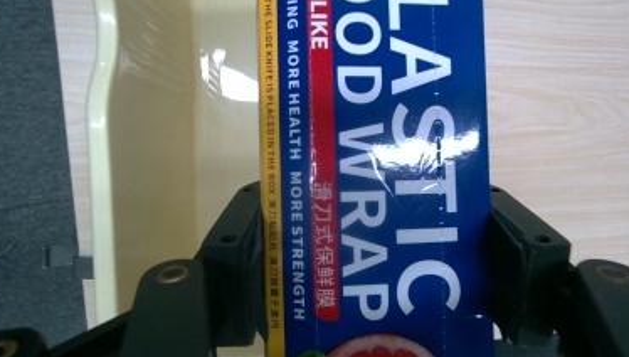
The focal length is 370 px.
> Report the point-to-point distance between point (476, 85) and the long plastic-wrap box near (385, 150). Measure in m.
0.03
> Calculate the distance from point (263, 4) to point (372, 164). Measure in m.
0.04
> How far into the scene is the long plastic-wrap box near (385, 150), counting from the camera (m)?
0.08
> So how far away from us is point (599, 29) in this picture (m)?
0.36
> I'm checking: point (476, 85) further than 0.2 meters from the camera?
nope
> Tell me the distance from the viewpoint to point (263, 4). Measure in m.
0.09
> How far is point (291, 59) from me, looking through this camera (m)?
0.08
